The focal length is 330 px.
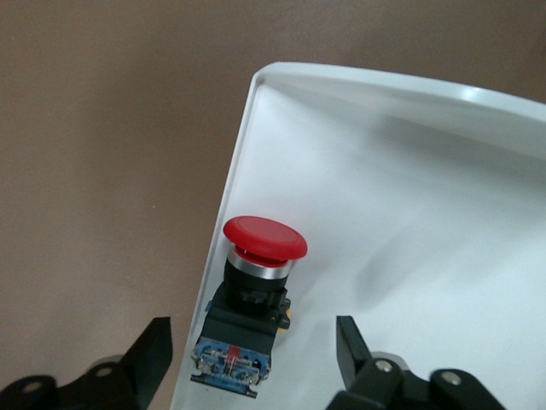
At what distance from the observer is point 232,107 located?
0.990 feet

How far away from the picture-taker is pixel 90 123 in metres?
0.308

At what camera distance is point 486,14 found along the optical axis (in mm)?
277

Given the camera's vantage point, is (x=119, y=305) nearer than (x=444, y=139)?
No

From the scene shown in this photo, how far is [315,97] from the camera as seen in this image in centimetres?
15.7

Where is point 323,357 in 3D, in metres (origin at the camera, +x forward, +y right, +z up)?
(0.204, 0.030, -0.094)

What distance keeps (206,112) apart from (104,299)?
221 millimetres

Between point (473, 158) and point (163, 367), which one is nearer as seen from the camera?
point (163, 367)

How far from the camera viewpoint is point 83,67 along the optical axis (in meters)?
0.299

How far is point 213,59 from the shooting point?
0.294m

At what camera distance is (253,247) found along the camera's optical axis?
15.6 cm

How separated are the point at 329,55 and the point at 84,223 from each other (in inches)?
11.20

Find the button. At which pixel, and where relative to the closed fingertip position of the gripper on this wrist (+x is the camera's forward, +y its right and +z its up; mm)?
(254, 282), offset (-3, 1, 23)

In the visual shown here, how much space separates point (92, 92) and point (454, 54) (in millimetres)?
327

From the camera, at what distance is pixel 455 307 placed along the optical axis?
0.622ft

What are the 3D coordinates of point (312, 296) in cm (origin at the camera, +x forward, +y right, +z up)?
(19.5, 2.2, -5.3)

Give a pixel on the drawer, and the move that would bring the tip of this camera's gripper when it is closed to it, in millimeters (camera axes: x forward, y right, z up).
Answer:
[409,213], offset (14, 84, 56)

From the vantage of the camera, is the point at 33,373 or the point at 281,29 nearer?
the point at 281,29

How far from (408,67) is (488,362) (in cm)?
23.5
